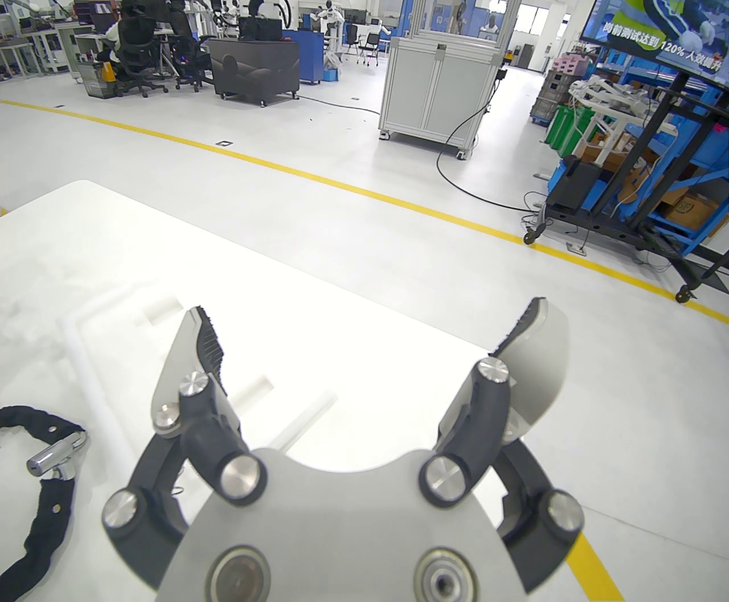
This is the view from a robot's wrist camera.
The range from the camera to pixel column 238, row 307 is 38.1 cm.
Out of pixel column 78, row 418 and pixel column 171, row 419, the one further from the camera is pixel column 78, row 418.
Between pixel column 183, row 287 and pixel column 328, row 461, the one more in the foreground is pixel column 328, row 461.
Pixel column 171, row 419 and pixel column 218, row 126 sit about 346.9 cm from each other.
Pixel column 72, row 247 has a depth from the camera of 46.9 cm.
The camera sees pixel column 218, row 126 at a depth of 274.3 cm.
